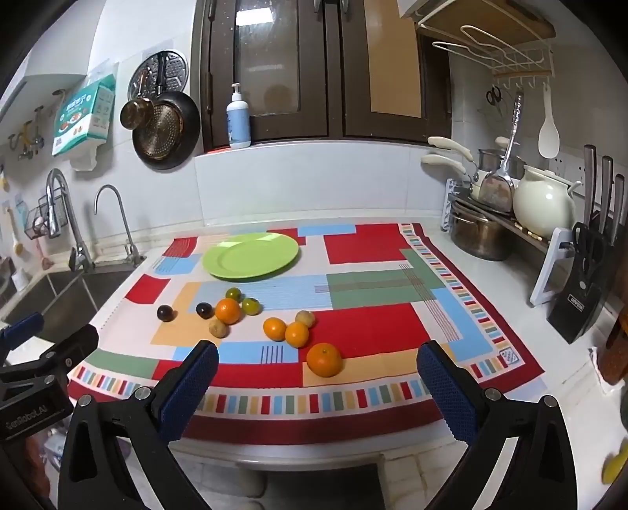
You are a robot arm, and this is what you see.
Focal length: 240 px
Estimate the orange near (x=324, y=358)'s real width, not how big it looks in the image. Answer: About 1.5 inches
